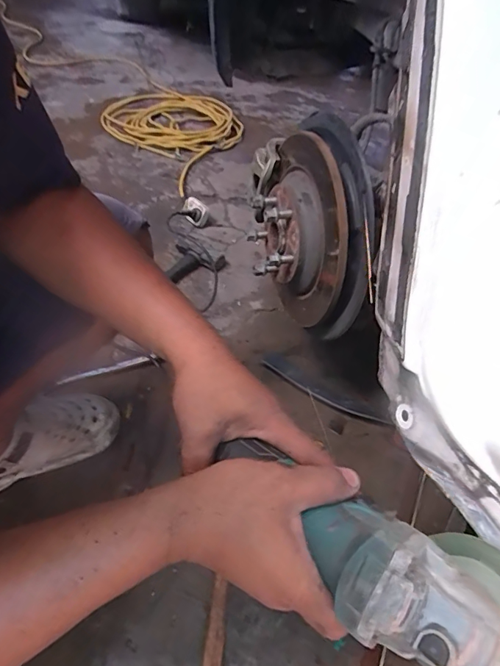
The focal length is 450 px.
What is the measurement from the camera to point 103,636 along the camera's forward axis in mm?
594

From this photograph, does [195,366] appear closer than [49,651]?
Yes

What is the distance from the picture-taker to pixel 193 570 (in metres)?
0.658

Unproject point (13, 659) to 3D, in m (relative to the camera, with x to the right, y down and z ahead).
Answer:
(-0.137, 0.189, 0.258)

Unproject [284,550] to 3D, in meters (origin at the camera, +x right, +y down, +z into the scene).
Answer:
(0.022, 0.136, 0.278)

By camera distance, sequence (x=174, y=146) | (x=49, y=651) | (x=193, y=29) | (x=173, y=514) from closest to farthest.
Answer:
(x=173, y=514)
(x=49, y=651)
(x=174, y=146)
(x=193, y=29)

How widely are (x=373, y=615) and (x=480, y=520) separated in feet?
0.367

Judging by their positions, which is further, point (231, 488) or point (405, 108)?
point (231, 488)

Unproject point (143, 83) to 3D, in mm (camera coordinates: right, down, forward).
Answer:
(-412, -962, 1716)

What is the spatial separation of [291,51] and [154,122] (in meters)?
0.531

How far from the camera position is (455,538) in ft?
1.024

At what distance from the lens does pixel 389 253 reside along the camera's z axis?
0.277 metres

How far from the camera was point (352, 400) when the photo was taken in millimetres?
895

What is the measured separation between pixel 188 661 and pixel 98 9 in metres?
2.842

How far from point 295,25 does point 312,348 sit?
772 millimetres

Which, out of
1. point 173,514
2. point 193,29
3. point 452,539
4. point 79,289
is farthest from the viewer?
point 193,29

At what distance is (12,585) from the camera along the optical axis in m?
0.260

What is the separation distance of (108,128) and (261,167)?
3.111ft

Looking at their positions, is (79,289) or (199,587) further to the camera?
(199,587)

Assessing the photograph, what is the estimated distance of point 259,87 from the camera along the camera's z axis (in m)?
1.828

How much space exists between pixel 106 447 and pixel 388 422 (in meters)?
0.520

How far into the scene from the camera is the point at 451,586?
0.881ft

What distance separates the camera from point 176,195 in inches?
49.60
